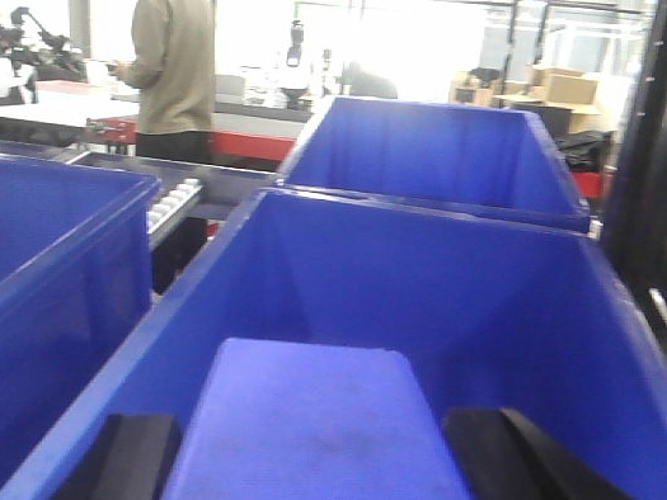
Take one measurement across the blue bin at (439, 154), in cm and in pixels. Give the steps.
True span ≈ 36.9 cm
Endpoints: (301, 133), (570, 174)
Span in pixels = √((570 - 301)² + (174 - 133)²) = 272 px
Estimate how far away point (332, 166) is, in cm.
110.8
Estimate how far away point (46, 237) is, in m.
0.747
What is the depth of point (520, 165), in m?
1.036
